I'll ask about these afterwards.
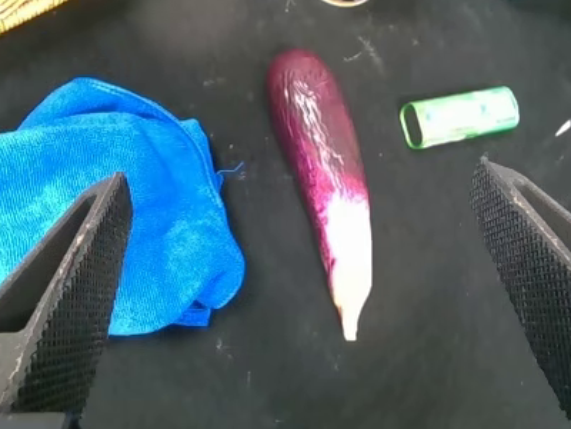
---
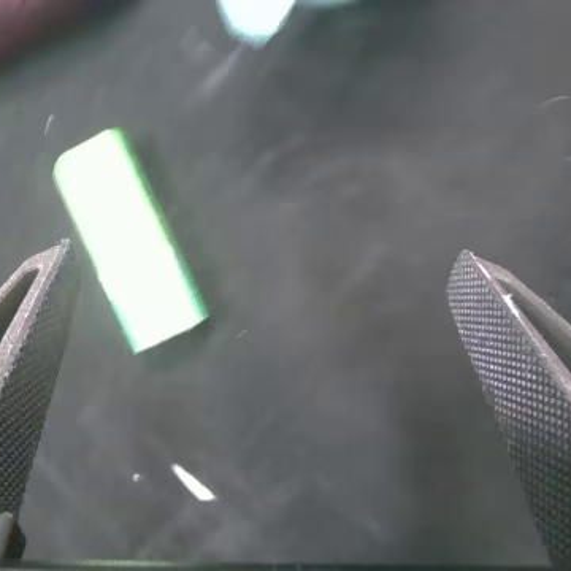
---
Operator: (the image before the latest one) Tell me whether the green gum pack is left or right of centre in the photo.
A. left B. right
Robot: B
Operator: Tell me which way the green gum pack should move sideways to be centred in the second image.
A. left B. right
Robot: B
